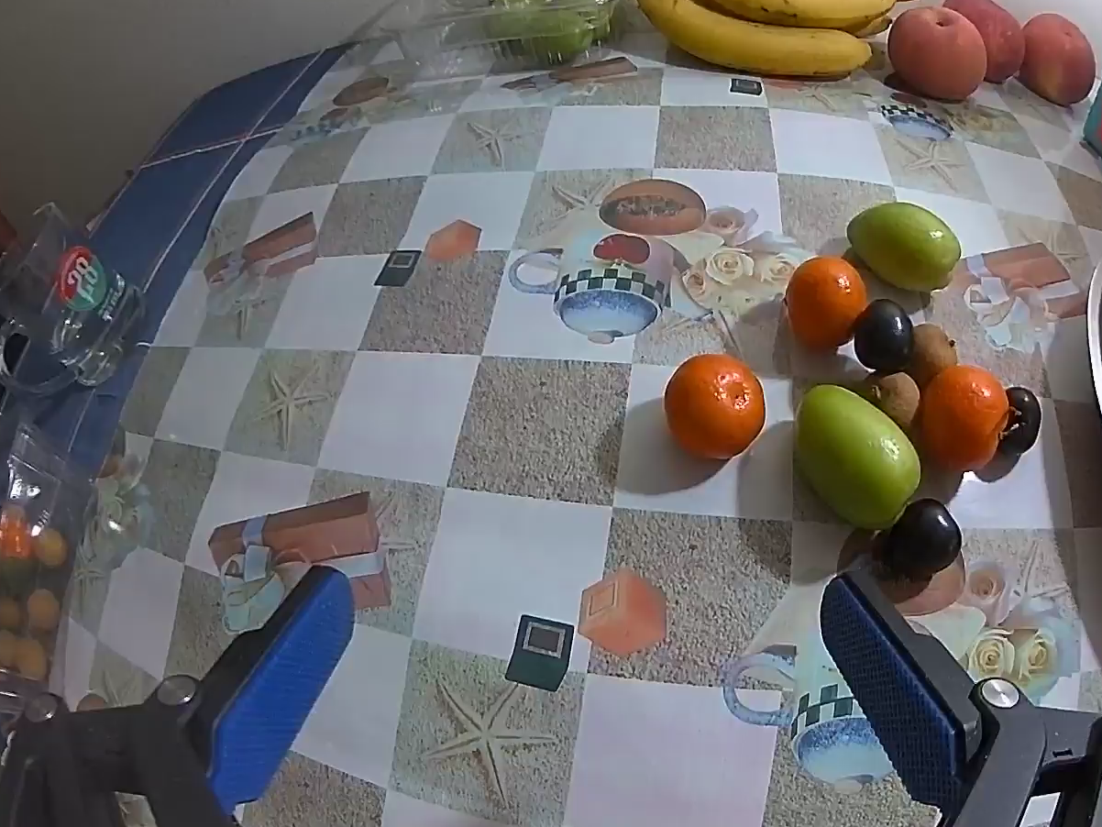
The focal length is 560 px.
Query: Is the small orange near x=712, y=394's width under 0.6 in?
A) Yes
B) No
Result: B)
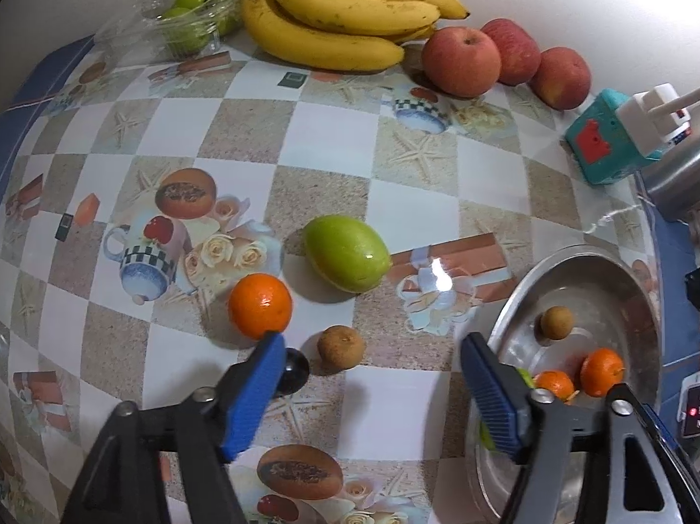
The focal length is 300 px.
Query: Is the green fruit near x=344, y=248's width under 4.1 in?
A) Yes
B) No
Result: A)
